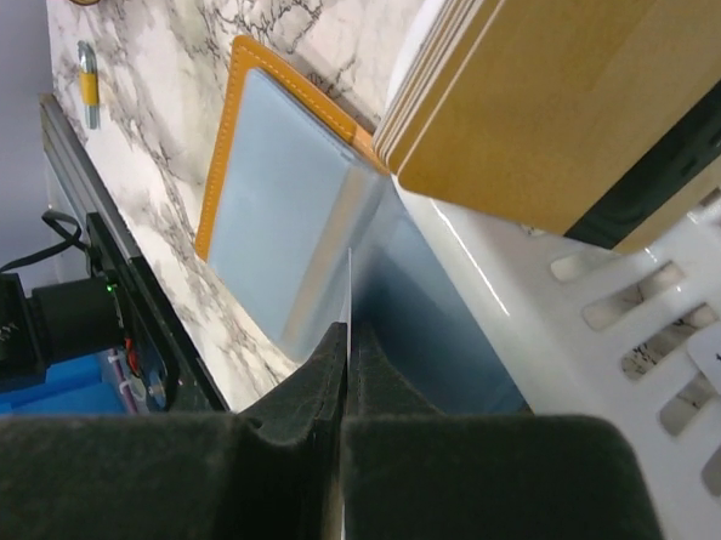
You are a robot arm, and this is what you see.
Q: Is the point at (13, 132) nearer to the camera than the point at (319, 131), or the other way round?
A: the point at (319, 131)
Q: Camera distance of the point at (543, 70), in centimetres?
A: 6 centimetres
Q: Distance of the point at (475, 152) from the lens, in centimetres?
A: 7 centimetres
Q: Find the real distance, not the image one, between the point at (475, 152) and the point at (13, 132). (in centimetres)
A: 64 centimetres
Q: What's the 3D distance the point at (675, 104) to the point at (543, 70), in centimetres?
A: 2 centimetres
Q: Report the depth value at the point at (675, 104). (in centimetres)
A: 7 centimetres
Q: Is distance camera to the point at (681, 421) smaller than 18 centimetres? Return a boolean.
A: true
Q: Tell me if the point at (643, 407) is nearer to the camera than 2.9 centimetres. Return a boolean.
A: false
